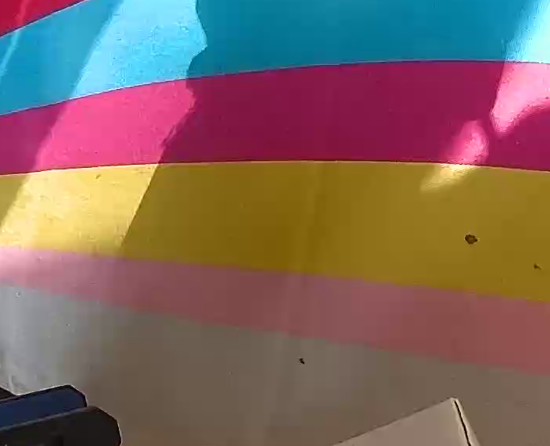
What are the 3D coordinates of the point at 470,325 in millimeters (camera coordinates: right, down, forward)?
(61, 31, 138)

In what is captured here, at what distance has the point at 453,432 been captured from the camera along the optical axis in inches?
3.84

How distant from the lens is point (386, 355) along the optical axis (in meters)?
0.145

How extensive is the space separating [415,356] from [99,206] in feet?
0.539

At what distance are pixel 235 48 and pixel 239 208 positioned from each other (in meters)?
0.073

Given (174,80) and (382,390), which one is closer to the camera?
(382,390)

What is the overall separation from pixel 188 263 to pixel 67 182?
0.332ft

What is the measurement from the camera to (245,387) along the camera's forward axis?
16.3 centimetres

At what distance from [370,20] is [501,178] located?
81mm

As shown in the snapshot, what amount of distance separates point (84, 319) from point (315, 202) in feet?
0.398

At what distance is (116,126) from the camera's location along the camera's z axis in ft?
0.769

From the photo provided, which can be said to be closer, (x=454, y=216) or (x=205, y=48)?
(x=454, y=216)

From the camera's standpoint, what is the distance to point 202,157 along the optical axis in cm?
20.5

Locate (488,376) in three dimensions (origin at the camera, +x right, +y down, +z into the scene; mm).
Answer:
(64, 45, 129)

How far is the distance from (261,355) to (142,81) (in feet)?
0.485

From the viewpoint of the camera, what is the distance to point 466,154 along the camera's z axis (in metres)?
0.154

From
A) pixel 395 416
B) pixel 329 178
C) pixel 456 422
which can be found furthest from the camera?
pixel 329 178

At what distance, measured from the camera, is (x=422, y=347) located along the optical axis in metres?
0.141

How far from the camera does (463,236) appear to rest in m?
0.149

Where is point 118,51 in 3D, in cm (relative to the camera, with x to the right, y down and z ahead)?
(-8.5, -9.3, 23.7)

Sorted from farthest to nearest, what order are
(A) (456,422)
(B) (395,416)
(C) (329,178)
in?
1. (C) (329,178)
2. (B) (395,416)
3. (A) (456,422)

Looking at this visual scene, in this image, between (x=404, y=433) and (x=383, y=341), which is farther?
(x=383, y=341)

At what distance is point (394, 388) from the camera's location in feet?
0.458
